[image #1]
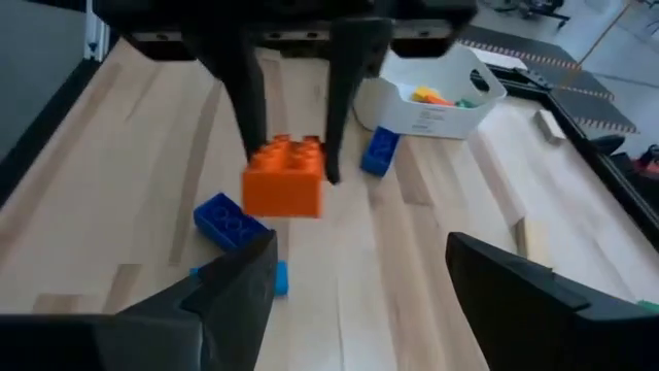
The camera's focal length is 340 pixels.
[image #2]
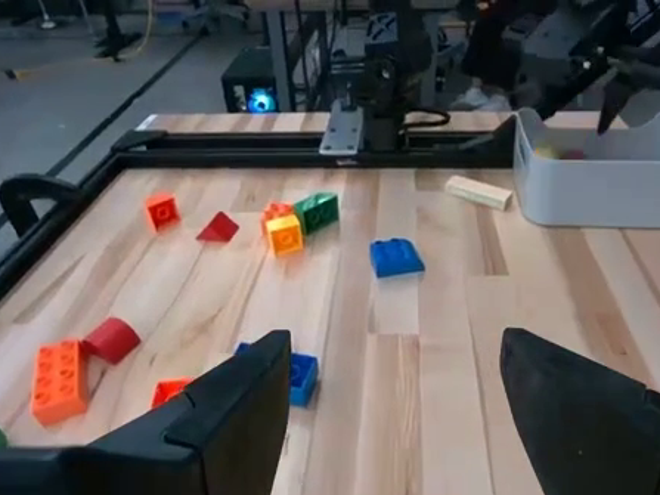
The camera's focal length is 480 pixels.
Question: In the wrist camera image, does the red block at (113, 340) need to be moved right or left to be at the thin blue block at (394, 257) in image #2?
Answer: right

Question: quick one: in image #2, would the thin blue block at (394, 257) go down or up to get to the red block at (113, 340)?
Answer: down

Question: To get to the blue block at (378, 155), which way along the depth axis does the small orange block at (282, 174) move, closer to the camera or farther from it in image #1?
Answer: farther

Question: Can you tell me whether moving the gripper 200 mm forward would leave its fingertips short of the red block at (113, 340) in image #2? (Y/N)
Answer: Y.

